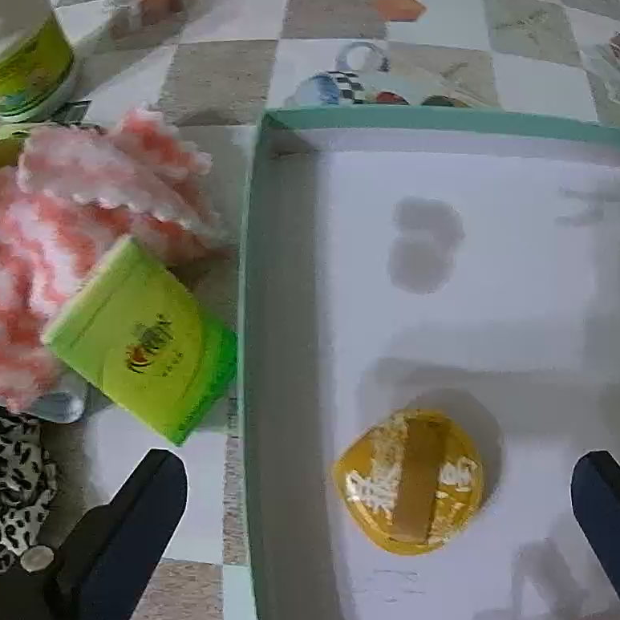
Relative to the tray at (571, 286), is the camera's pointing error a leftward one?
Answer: Yes
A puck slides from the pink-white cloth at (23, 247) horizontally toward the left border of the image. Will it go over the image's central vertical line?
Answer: No
